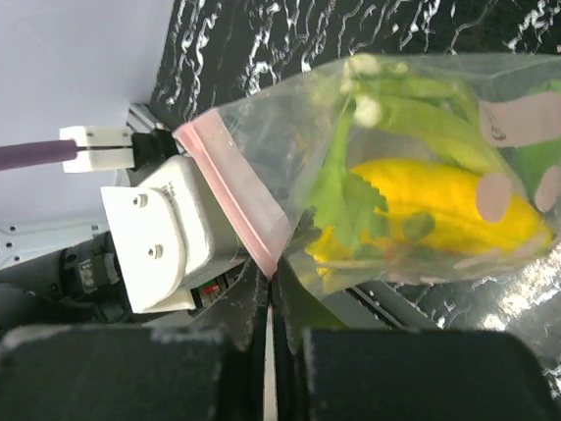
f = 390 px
As far as I can tell, point (x=235, y=70) is 57.7 centimeters from the camera.
Depth comparison of point (x=157, y=191) and point (x=441, y=287): the farther is point (x=441, y=287).
Point (x=384, y=308) has a depth from the camera of 47.8 centimeters.
